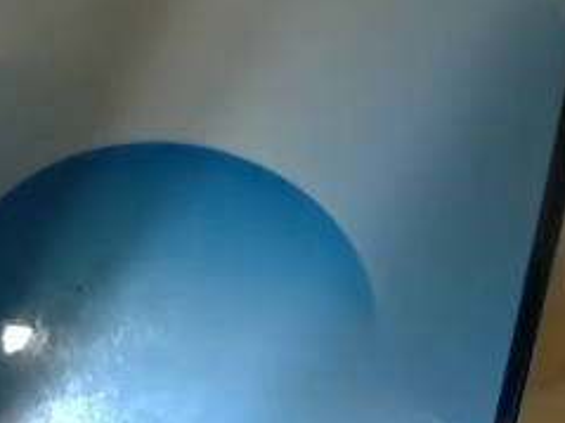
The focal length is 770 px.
Input: What is the distance between the camera and the point at (403, 315)?
a. 0.167 m
b. 0.077 m
Output: b
Input: Compute the norm of the vector from the point at (258, 239) to the point at (518, 128).
a. 0.092 m
b. 0.048 m
c. 0.025 m
d. 0.178 m
Output: c
Input: Work out how far the point at (206, 263) is from the camera's viewpoint.
a. 0.155 m
b. 0.072 m
Output: b
Input: Find the depth of the point at (518, 128).
a. 0.071 m
b. 0.024 m
c. 0.014 m
d. 0.041 m
Output: a
Input: What's the distance between the point at (206, 263) and the point at (403, 315)?
Output: 0.020 m
Input: how far away is the point at (530, 310) from the camera in this shot
a. 0.165 m
b. 0.038 m
c. 0.079 m
d. 0.018 m
Output: c
